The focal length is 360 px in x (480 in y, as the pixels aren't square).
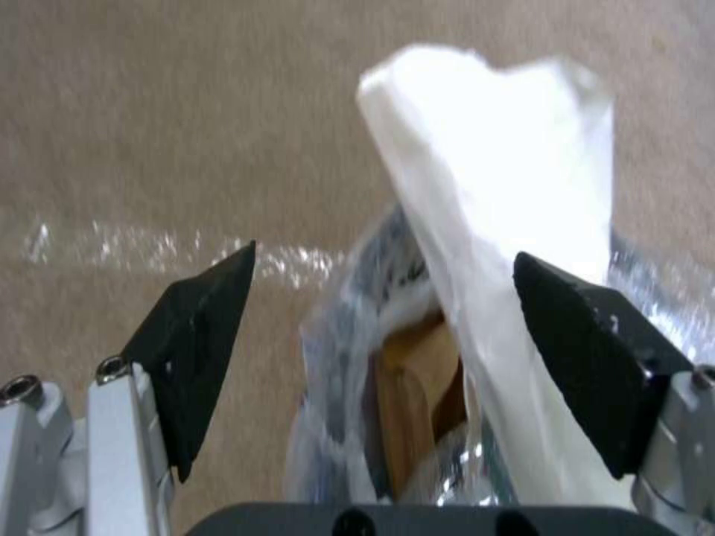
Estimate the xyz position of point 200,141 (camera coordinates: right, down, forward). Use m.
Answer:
(-0.208, -0.124, 0.485)

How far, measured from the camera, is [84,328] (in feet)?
1.231

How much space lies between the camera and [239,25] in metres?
0.573

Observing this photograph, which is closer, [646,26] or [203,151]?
[203,151]

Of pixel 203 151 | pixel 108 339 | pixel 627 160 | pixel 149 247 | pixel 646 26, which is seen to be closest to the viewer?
pixel 108 339

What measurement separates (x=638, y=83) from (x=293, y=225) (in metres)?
0.874

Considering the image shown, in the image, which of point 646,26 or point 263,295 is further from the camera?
point 646,26

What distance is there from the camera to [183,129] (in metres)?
0.484

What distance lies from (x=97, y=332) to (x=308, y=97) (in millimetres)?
365

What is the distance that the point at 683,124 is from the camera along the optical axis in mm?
827

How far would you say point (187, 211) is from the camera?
1.463 feet

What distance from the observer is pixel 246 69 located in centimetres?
54.5

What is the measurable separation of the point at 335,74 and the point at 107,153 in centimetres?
33.6

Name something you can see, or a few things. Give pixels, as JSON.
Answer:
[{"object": "brown paper bag", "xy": [418, 403]}, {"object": "white slipper", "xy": [506, 185]}]

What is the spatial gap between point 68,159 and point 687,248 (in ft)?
3.285

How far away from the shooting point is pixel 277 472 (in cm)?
37.5

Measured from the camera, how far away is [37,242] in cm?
39.3

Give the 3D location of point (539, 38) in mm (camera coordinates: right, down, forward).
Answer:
(404, -371, 788)
